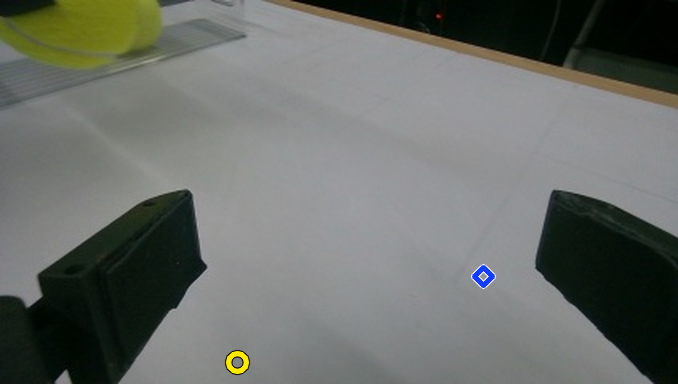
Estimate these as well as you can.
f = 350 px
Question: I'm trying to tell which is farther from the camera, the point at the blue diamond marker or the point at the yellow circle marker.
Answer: point at the blue diamond marker

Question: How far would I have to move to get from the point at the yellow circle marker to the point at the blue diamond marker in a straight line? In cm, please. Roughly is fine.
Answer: 11

